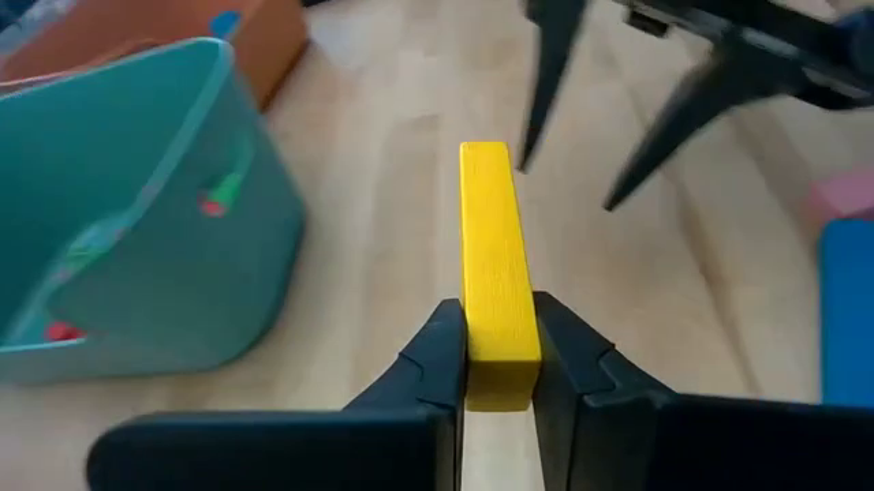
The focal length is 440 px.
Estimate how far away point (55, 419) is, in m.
0.286
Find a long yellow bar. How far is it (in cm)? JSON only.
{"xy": [496, 284], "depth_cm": 9.7}
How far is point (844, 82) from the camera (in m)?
0.155
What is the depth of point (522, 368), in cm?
8.3
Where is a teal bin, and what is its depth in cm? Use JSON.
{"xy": [153, 212], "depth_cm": 18.7}
